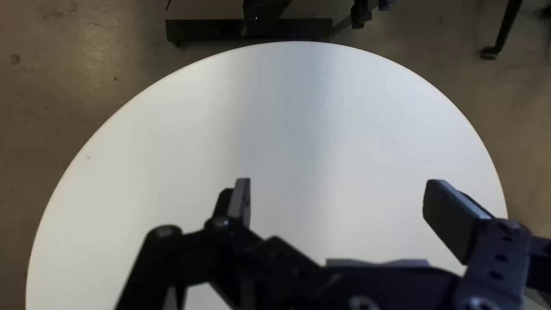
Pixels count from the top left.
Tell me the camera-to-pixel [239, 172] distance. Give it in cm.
about 54.7cm
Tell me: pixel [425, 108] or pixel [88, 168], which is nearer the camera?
pixel [88, 168]
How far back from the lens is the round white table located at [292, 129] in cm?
about 55.7cm
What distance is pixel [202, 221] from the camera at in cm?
about 54.7cm
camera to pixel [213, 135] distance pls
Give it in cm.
about 53.5cm
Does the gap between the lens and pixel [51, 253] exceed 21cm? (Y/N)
Y
